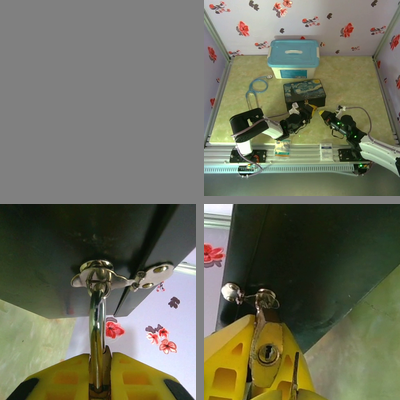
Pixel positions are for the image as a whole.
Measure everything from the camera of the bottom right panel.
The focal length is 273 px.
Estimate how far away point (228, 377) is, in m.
0.125
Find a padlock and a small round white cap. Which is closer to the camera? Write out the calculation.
Padlock: pixel (266, 353), depth ≈ 11.6 cm
Small round white cap: pixel (229, 291), depth ≈ 17.2 cm
Depths: 11.6 < 17.2
Closer to the camera: padlock
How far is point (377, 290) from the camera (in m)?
0.235
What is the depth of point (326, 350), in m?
0.326
